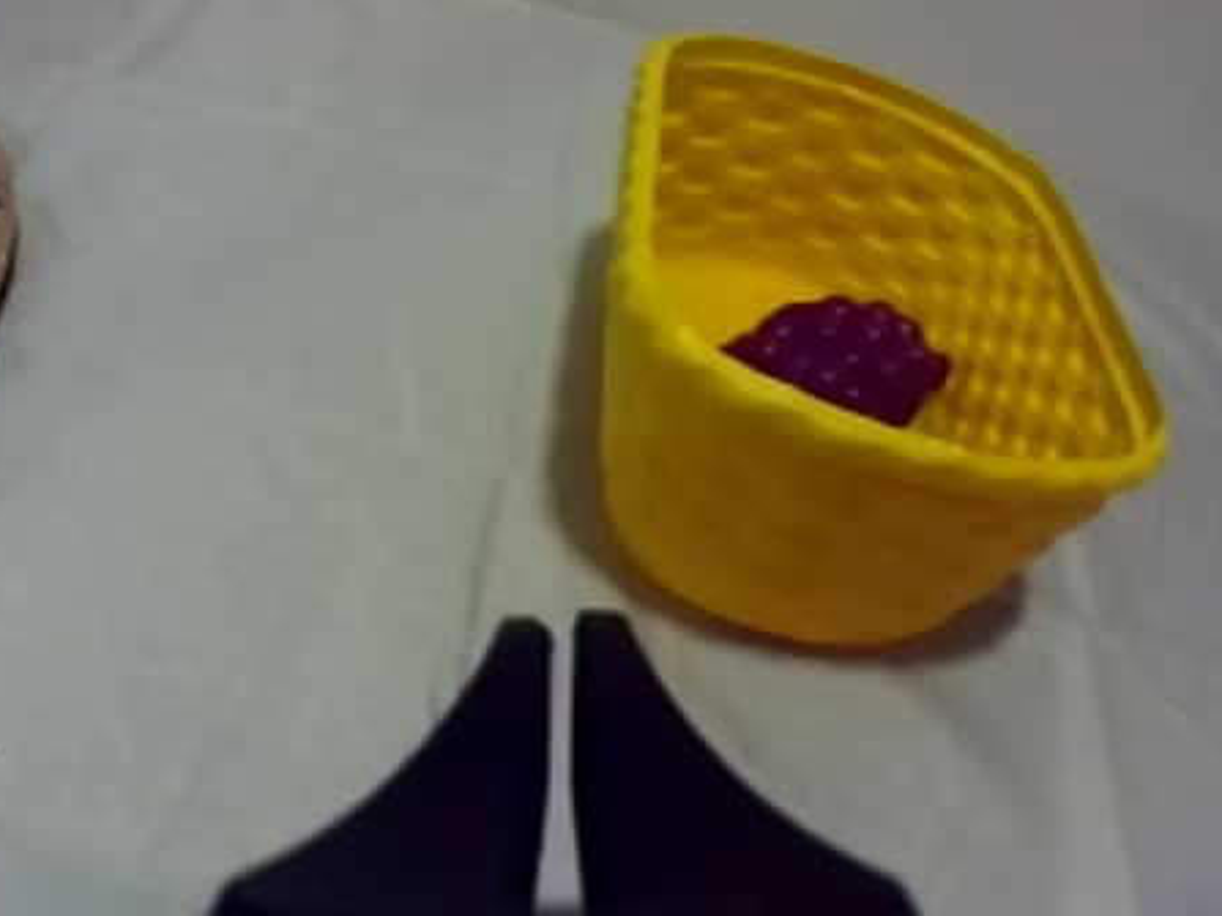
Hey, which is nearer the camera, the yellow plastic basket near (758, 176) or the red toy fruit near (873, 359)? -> The red toy fruit
